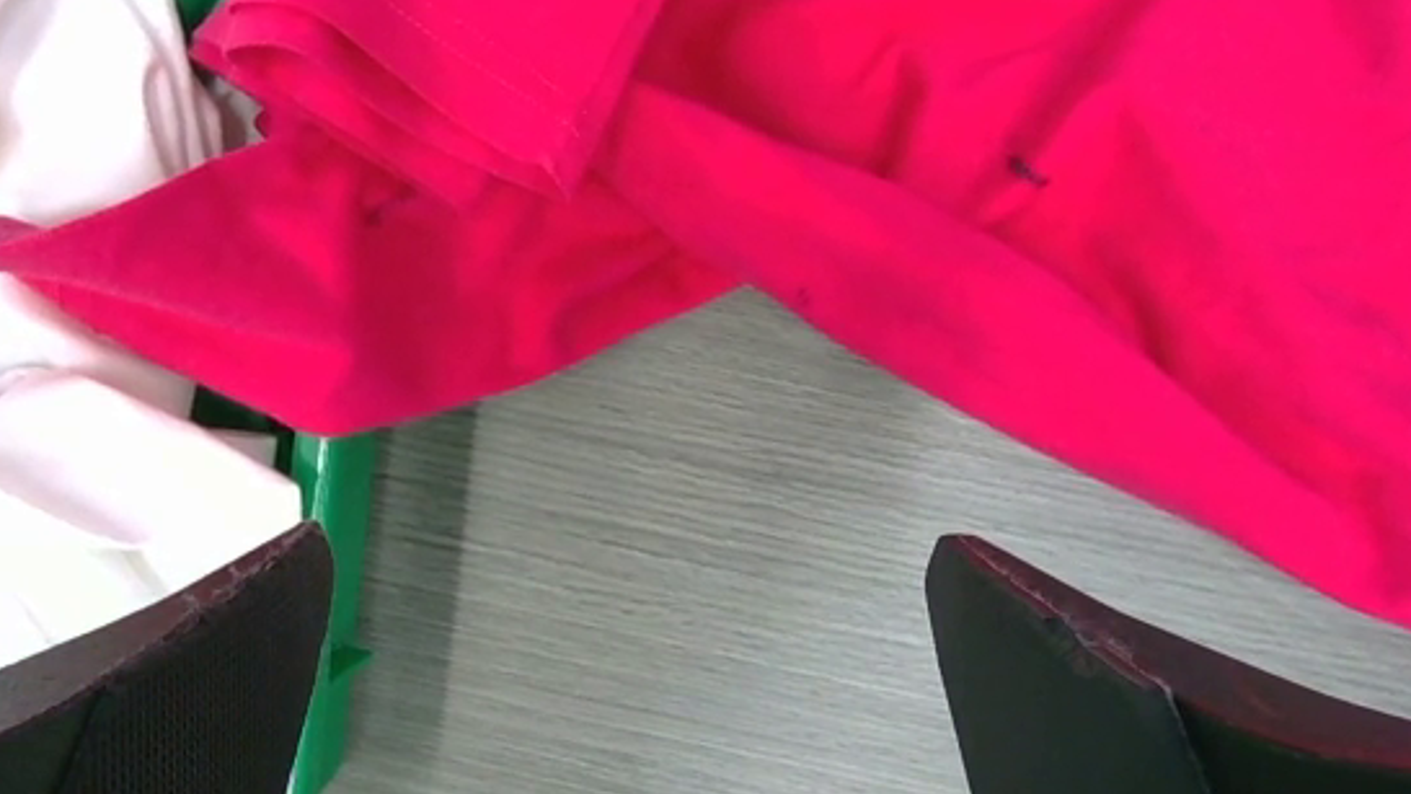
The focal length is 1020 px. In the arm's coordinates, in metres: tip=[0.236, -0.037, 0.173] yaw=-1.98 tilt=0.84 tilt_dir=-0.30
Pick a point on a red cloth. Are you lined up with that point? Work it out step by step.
Red cloth: at (1086, 109)
Going straight down, the gripper lands at: (711, 469)
Gap right in the picture ~ 0.106 m
Gap up in the picture ~ 0.102 m
Picture right, in the arm's axes = (cos(yaw), sin(yaw)) = (cos(-1.98), sin(-1.98)) = (-0.398, -0.917)
Picture up, in the arm's axes = (-sin(yaw), cos(yaw)) = (0.917, -0.398)
Move = gap right * picture right + gap up * picture up = 0.106 * (-0.398, -0.917) + 0.102 * (0.917, -0.398) = (0.051, -0.138) m
Target = tip + move = (0.236, -0.037) + (0.051, -0.138) = (0.287, -0.175) m
Distance to move = sqrt(0.051**2 + (-0.138)**2) = 0.147 m
Lined up (within 0.02 m)? 0.147 >= 0.02, so no
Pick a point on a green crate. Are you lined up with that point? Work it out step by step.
Green crate: at (334, 472)
Going straight down, the gripper lands at: (711, 469)
Gap right in the picture ~ -0.093 m
Gap up in the picture ~ 0.003 m
Picture right, in the arm's axes = (cos(yaw), sin(yaw)) = (cos(-1.98), sin(-1.98)) = (-0.398, -0.917)
Picture up, in the arm's axes = (-sin(yaw), cos(yaw)) = (0.917, -0.398)
Move = gap right * picture right + gap up * picture up = -0.093 * (-0.398, -0.917) + 0.003 * (0.917, -0.398) = (0.040, 0.084) m
Target = tip + move = (0.236, -0.037) + (0.040, 0.084) = (0.276, 0.047) m
Distance to move = sqrt(0.040**2 + 0.084**2) = 0.093 m
Lined up (within 0.02 m)? 0.093 >= 0.02, so no
